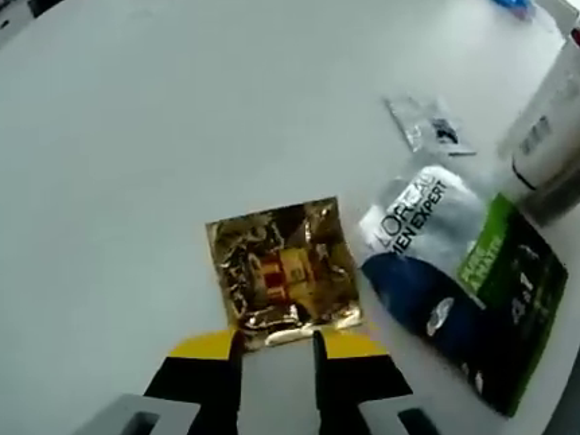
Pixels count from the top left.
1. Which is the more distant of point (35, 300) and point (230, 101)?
point (230, 101)
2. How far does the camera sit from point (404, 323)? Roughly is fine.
13cm
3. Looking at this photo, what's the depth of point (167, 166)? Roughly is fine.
17cm
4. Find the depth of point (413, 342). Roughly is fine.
12cm
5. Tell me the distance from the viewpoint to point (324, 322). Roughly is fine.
13cm
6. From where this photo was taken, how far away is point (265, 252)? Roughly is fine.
13cm
